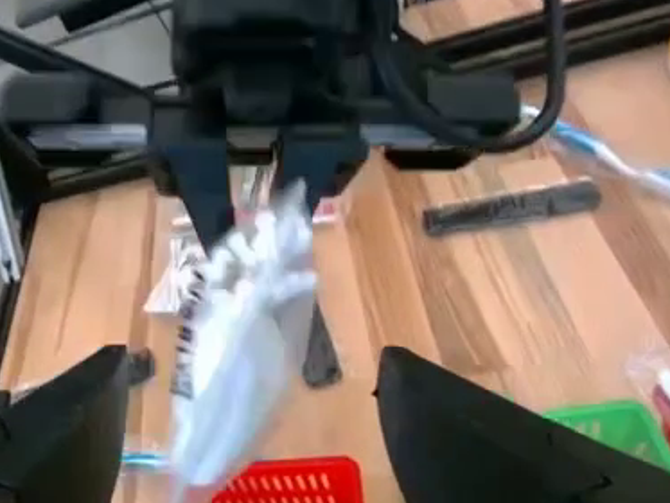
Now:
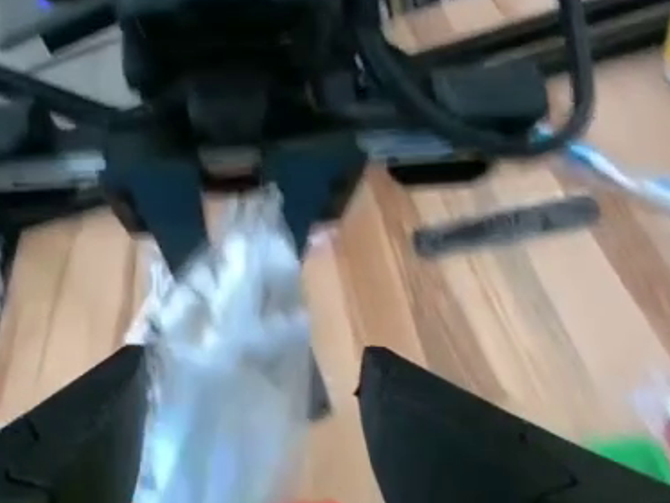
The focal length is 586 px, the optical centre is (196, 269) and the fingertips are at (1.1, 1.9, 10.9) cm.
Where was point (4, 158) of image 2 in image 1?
[59, 124]
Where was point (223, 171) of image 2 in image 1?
[245, 145]
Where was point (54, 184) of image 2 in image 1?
[102, 146]
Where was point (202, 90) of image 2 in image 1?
[238, 81]
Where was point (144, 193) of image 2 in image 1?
[179, 162]
